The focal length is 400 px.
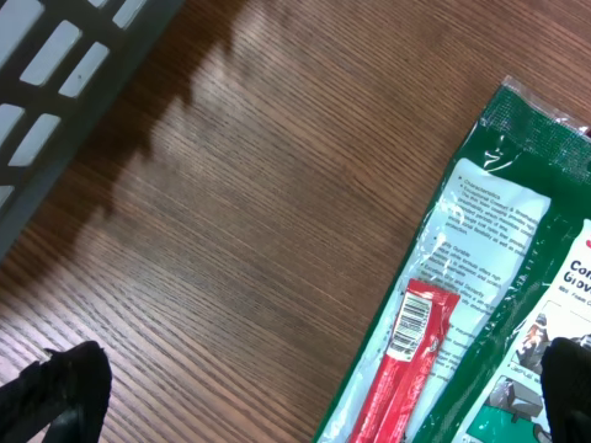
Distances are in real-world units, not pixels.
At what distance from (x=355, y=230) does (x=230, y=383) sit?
0.365 ft

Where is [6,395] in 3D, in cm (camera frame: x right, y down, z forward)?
(-4.8, 2.9, 7.2)

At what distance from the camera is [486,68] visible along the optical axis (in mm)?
207

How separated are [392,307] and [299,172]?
0.286 ft

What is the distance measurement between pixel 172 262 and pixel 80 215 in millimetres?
58

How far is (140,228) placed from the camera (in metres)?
0.230

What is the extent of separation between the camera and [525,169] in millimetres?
201

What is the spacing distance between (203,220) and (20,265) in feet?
0.352

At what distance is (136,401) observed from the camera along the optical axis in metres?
0.236

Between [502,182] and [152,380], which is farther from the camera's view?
[152,380]

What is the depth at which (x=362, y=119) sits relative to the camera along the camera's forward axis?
0.706 feet

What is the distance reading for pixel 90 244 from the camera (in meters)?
0.234

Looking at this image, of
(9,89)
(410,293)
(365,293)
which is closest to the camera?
(9,89)

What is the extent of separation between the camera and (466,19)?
0.207 meters

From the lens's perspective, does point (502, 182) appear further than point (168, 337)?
No

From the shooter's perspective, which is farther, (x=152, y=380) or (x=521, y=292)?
(x=152, y=380)

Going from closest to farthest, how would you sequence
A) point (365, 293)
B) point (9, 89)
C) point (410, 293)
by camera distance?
point (9, 89)
point (410, 293)
point (365, 293)

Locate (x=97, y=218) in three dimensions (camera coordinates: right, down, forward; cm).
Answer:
(-10.9, -0.2, 23.2)

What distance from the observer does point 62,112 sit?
18.0 cm

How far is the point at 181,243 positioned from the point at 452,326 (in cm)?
15.3

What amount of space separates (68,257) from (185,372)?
9.2 centimetres

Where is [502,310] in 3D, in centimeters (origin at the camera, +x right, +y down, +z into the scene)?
(10.8, 4.7, 19.9)

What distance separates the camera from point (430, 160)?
213 mm
